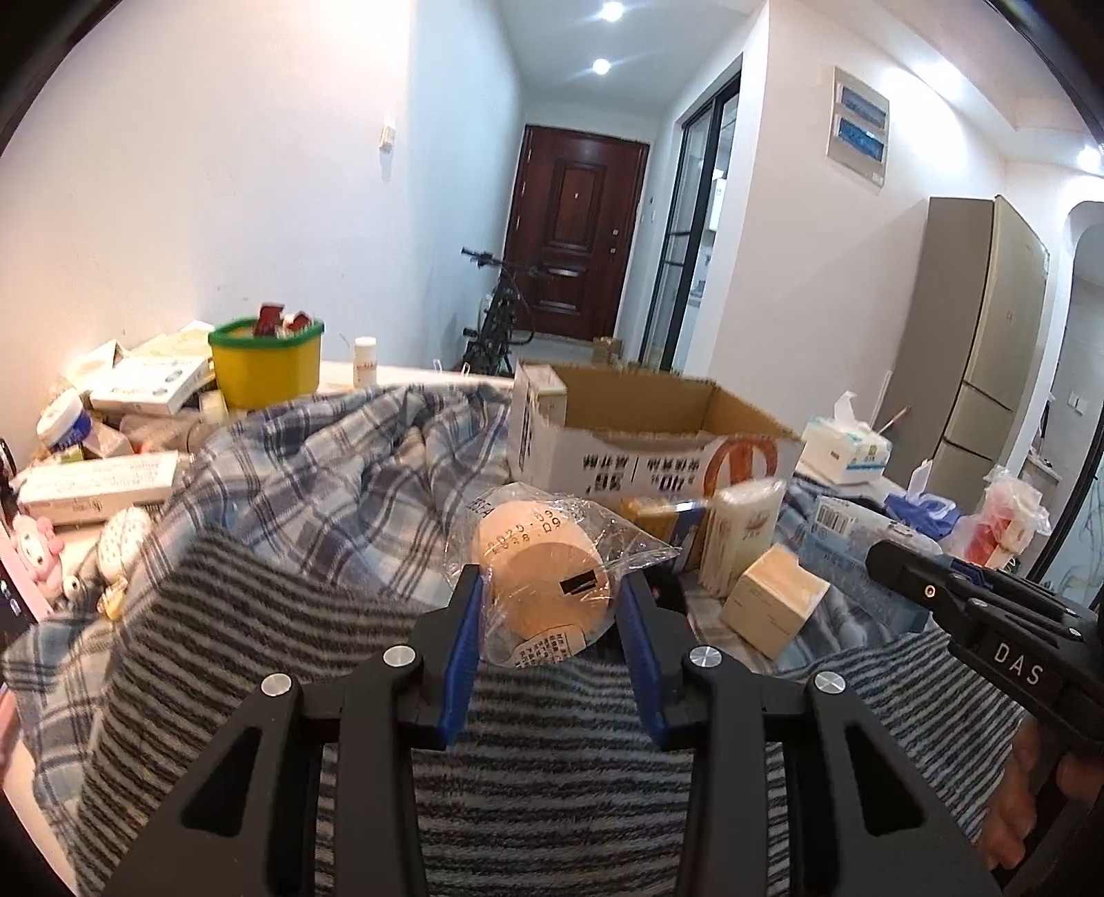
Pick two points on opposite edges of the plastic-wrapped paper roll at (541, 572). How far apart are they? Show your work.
Physical size ≈ 5.1 cm
Opposite edges: (512, 502), (574, 651)
Apparent size = √((574 - 512)² + (651 - 502)²) = 161 px
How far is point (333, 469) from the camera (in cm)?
28.7
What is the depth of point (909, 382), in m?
1.368
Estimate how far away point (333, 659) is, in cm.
14.5
